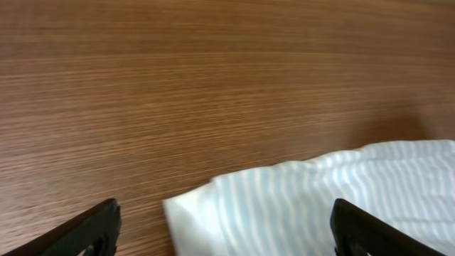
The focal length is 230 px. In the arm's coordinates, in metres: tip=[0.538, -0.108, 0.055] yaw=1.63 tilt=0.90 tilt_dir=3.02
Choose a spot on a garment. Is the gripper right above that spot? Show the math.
Garment: at (257, 213)
Going straight down, the gripper lands at: (203, 218)
Gap right in the image ≈ 0.038 m
Gap up in the image ≈ 0.005 m
Image right, in the arm's axes = (cos(yaw), sin(yaw)) = (cos(1.63), sin(1.63)) = (-0.059, 0.998)
Image up, in the arm's axes = (-sin(yaw), cos(yaw)) = (-0.998, -0.059)
Move = gap right · image right + gap up · image up = 0.038 · (-0.059, 0.998) + 0.005 · (-0.998, -0.059) = (-0.007, 0.038) m
New position = tip + move = (0.538, -0.108) + (-0.007, 0.038) = (0.531, -0.070) m
Distance to move = √((-0.007)² + 0.038²) = 0.039 m
Lined up (within 0.02 m)? 0.039 ≥ 0.02, so no
